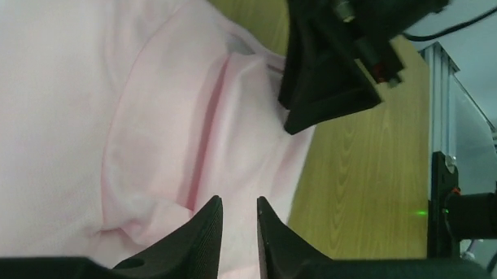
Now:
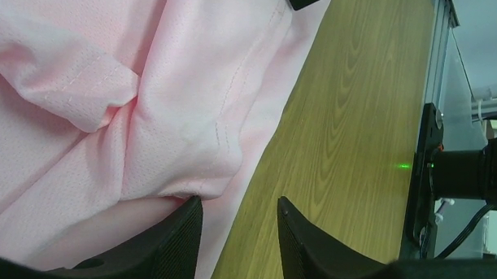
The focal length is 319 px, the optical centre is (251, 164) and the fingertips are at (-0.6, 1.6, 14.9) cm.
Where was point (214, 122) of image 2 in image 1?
[240, 228]
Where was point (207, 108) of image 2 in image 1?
[235, 219]
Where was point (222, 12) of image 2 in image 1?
[238, 155]
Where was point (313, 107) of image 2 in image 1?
[316, 192]
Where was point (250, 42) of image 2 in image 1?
[260, 165]
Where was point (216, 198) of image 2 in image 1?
out of view
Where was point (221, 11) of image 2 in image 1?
[238, 155]
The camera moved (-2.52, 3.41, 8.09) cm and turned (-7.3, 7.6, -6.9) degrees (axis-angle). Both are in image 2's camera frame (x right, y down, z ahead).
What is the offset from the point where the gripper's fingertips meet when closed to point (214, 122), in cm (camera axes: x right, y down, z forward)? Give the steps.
Same point in image 1: (240, 228)
Lens distortion: small
With the camera's turn undone = (240, 228) rotated by (7.3, -7.6, 6.9) degrees = (193, 183)
Disparity in y = 183 - 122 = 61 px
Pixels from centre = 183 - 164 = 19 px
Depth = (focal length × move down - pixels from centre × move ahead) / disparity = (319 × 3.41 - 19 × 8.09) / 61 = (1087.79 - 153.71) / 61 = 934.08 / 61 = 15.3 cm
Right of the camera = (x - centre x) × depth / focal length = (214 - 251) × 15.3 / 319 = -1.8 cm
Down from the camera = (y - centre y) × depth / focal length = (122 - 164) × 15.3 / 319 = -2.0 cm
From the fingertips = (right, down, depth) - fingertips = (-1.8, -2.0, 15.3) - (-0.6, 1.6, 14.9) = (-1.2, -3.6, 0.4) cm
Between the fingers? no
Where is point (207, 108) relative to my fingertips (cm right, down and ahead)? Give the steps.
Same point in image 1: (235, 219)
Lens distortion: small
With the camera's turn undone = (235, 219) rotated by (7.3, -7.6, 6.9) degrees = (188, 174)
Disparity in y = 174 - 108 = 66 px
Pixels from centre = 174 - 164 = 10 px
Depth = (focal length × move down - pixels from centre × move ahead) / disparity = (319 × 3.41 - 10 × 8.09) / 66 = (1087.79 - 80.9) / 66 = 1006.89 / 66 = 15.3 cm
Right of the camera = (x - centre x) × depth / focal length = (207 - 251) × 15.3 / 319 = -2.1 cm
Down from the camera = (y - centre y) × depth / focal length = (108 - 164) × 15.3 / 319 = -2.7 cm
From the fingertips = (right, down, depth) - fingertips = (-2.1, -2.7, 15.3) - (-0.6, 1.6, 14.9) = (-1.5, -4.3, 0.4) cm
Between the fingers? no
